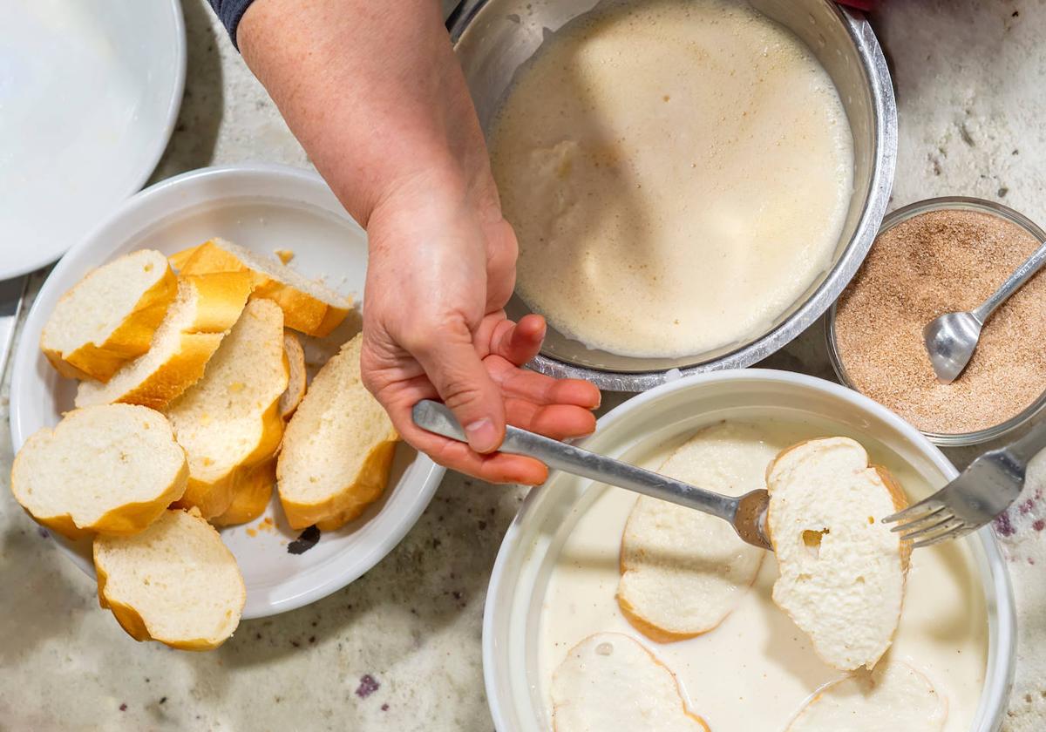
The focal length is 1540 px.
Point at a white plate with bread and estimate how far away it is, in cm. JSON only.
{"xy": [209, 407], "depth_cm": 71.7}
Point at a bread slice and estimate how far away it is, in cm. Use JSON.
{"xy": [838, 548], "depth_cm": 61.9}
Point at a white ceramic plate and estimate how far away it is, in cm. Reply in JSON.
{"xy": [261, 230], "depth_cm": 75.7}
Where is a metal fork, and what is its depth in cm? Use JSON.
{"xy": [615, 471], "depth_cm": 62.9}
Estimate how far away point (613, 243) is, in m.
0.711
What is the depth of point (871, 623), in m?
0.620
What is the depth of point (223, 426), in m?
0.714
